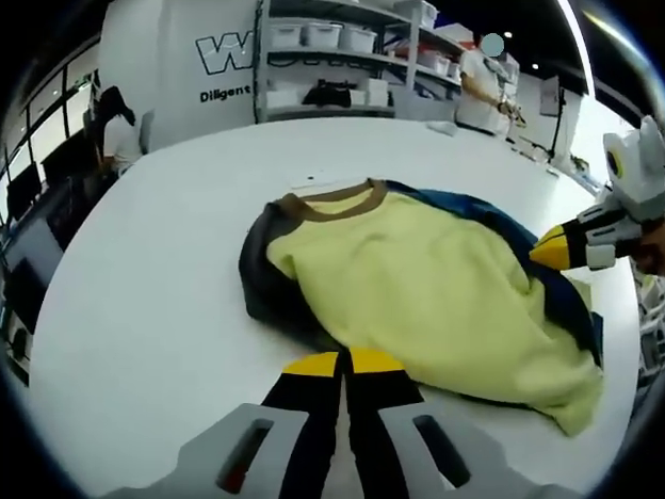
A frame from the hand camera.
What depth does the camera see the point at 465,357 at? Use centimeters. ~9.6 cm
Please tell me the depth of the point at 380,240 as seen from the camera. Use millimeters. ~166 mm
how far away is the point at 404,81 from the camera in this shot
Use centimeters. ~227.7 cm
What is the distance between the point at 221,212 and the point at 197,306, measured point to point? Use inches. ~5.4 in
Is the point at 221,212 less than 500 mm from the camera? Yes
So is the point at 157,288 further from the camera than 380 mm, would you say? No
